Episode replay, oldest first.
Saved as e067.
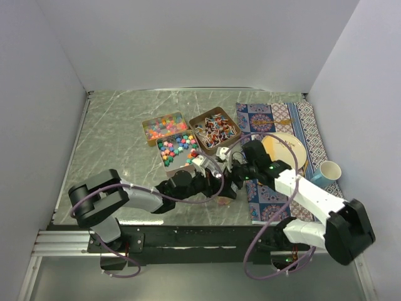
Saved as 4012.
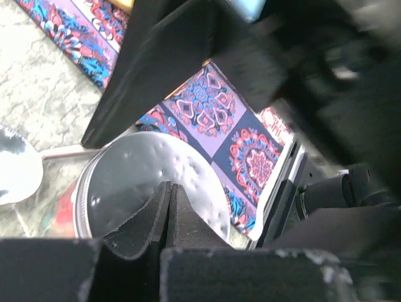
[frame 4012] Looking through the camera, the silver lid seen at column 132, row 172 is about 14.4 centimetres away.
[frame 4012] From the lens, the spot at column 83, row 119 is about 24.9 centimetres away.
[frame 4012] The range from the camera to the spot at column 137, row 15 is 10.4 centimetres.
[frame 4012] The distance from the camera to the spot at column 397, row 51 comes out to 7.2 centimetres.
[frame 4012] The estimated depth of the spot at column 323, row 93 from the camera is 12.7 centimetres.
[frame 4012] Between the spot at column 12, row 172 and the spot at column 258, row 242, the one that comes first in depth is the spot at column 12, row 172.
